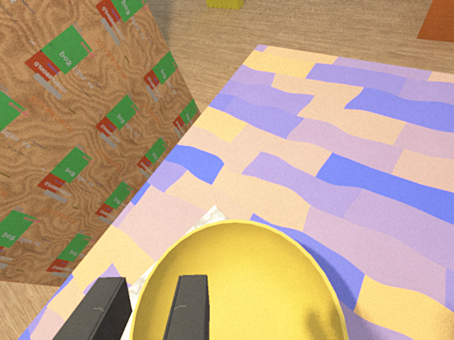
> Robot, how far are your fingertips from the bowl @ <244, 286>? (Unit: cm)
18.2 cm
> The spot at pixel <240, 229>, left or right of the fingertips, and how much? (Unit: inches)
1.5 in right
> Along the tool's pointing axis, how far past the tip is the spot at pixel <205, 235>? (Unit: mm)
141 mm
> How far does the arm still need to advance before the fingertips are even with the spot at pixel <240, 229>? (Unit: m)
0.139 m
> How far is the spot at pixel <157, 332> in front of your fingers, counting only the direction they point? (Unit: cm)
9.5 cm
